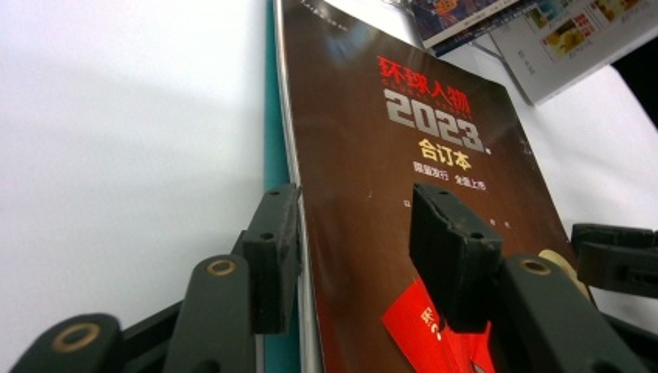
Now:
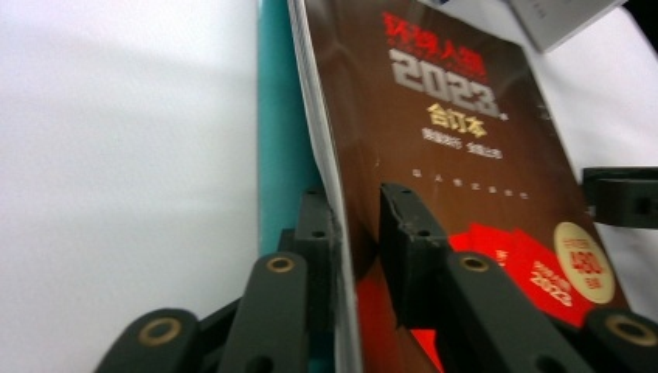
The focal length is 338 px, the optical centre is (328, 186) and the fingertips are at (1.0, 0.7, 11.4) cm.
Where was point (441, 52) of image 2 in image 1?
[430, 91]
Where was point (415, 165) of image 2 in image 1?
[405, 196]
